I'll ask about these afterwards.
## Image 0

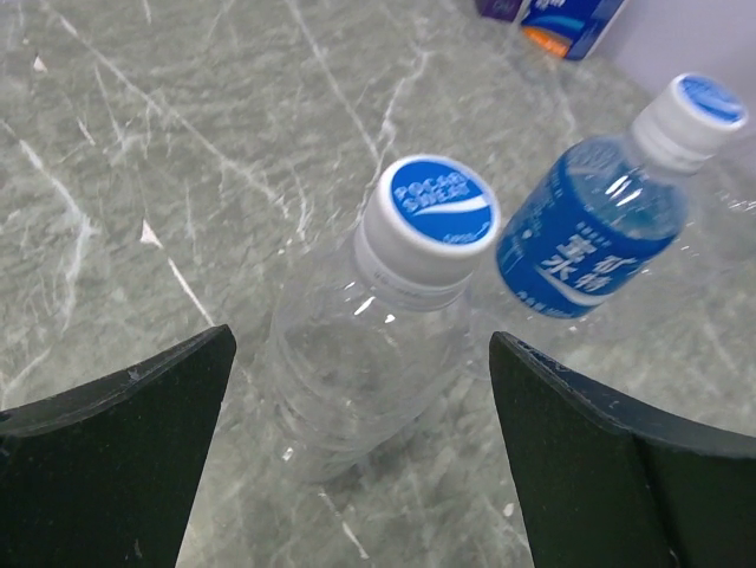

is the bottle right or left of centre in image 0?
right
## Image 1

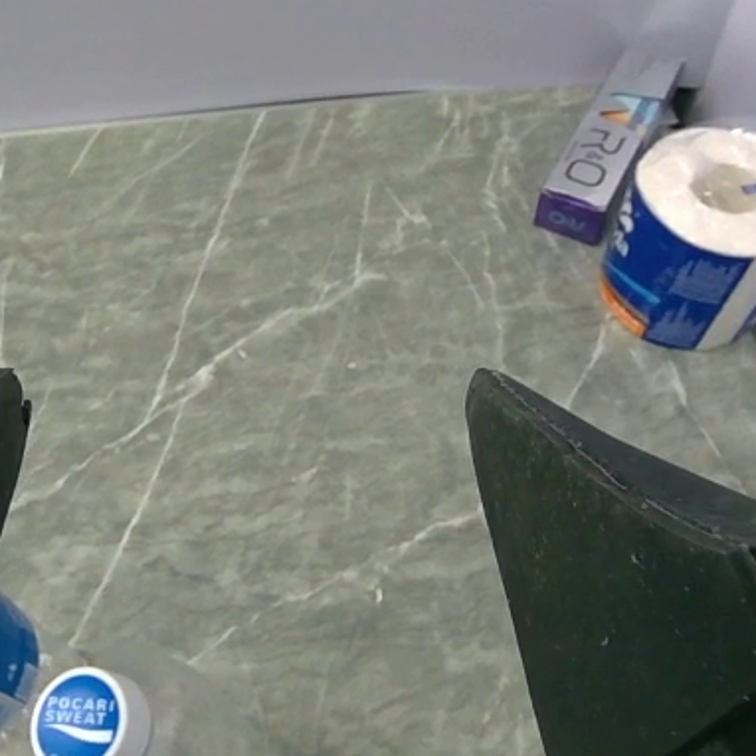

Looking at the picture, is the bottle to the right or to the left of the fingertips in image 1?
left
